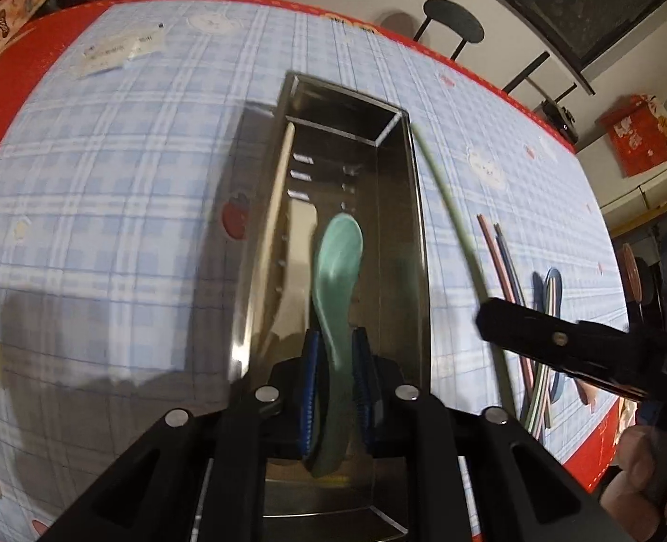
### Compute the depth of the cream spoon located at (x=300, y=252) in camera coordinates. Tell me briefly.
It's roughly 15.2 cm from the lens.

### Determine whether the steel tray located at (x=419, y=249) is positioned at a distance of less than 20 cm from the camera. (yes/no)
yes

### distance the steel tray located at (x=419, y=249) and the green spoon located at (x=338, y=266)
Tell me briefly.
About 4.7 cm.

